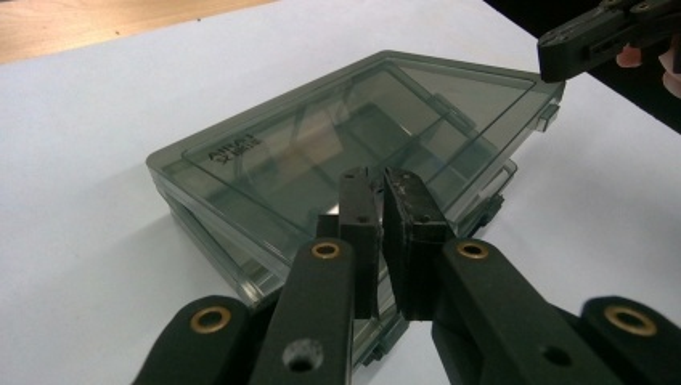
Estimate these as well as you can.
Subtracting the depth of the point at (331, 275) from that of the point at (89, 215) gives 12.8 centimeters.
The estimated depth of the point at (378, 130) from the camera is 27.8 centimeters.
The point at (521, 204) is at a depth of 28.9 centimeters.
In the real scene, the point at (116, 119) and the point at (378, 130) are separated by 18.6 centimeters, point to point.
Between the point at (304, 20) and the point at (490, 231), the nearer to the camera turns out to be the point at (490, 231).
